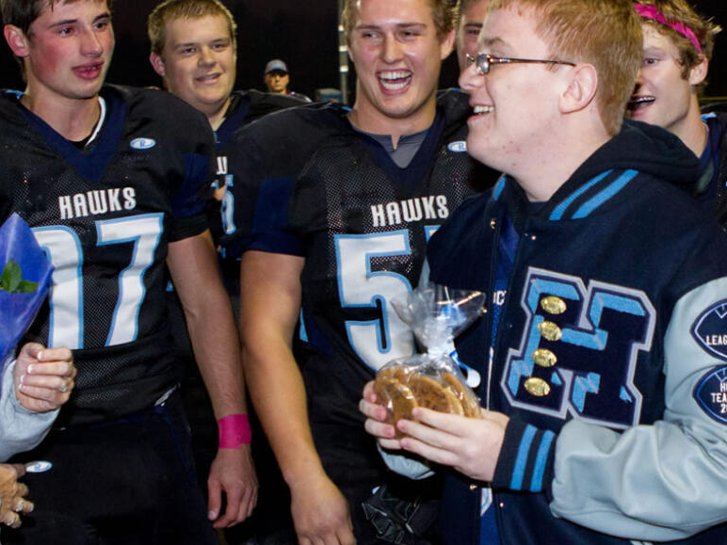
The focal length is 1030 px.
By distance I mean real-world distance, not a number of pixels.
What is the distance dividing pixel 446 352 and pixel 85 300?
5.31 ft

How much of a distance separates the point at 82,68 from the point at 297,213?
2.85ft

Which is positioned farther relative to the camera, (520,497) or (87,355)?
(87,355)

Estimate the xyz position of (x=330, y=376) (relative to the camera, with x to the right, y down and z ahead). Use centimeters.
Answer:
(-10, 33, 324)

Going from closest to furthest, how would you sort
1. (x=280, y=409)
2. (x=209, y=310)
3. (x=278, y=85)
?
1. (x=280, y=409)
2. (x=209, y=310)
3. (x=278, y=85)

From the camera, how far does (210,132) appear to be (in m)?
3.67

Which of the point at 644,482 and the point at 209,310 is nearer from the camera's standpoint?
the point at 644,482

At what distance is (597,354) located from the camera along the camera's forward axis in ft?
6.48

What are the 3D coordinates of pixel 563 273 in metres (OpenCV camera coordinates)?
(0.40, 0.00, 2.02)

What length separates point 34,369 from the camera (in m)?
2.40

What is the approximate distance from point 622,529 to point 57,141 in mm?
2237

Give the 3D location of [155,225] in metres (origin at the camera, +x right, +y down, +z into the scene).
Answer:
(-0.68, -0.15, 3.40)

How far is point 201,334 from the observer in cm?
362

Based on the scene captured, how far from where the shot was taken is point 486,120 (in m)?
2.18

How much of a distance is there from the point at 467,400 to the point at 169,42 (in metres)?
4.02

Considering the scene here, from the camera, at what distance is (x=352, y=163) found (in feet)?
10.4

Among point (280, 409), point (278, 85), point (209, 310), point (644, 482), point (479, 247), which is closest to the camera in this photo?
point (644, 482)

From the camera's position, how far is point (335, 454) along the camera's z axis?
3217mm

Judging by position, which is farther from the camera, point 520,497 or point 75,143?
point 75,143

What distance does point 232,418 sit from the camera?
3.56 m

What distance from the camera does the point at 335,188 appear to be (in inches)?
124

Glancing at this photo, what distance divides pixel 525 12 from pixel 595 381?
0.77 meters

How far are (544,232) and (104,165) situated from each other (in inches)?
69.2
